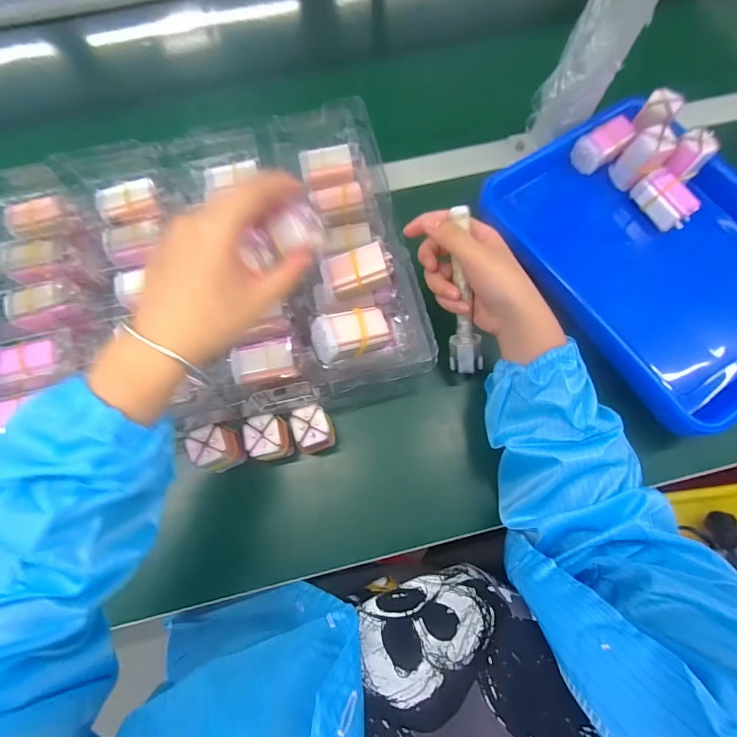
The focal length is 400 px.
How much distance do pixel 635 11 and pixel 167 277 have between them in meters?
0.448

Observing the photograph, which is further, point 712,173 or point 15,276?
point 712,173

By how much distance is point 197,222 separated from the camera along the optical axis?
230 mm

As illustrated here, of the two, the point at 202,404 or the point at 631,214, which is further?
the point at 631,214

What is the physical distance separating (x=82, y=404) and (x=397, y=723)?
231mm

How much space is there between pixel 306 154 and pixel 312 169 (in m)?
0.016

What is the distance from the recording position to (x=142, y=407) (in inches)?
9.21

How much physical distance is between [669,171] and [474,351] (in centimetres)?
29.4

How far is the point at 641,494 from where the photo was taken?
298 mm

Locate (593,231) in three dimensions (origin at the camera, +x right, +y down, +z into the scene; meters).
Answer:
(0.302, -0.184, 0.533)

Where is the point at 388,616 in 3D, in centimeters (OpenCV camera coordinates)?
(1.4, 16.7, 26.8)

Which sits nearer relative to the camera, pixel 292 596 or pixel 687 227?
pixel 292 596

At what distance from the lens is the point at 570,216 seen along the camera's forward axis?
55.1cm

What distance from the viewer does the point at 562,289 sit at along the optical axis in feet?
1.335

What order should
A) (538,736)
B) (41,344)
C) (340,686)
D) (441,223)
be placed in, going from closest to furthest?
(538,736) → (340,686) → (441,223) → (41,344)

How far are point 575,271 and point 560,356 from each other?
32.2cm

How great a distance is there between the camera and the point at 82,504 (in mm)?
214

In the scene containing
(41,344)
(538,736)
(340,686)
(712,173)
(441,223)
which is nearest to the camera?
(538,736)

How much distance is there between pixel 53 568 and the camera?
203 mm

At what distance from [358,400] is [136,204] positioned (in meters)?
0.309

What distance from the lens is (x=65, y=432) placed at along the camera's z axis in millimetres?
214

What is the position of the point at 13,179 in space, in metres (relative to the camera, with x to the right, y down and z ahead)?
(-0.364, -0.194, 0.408)

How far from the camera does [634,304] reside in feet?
1.715
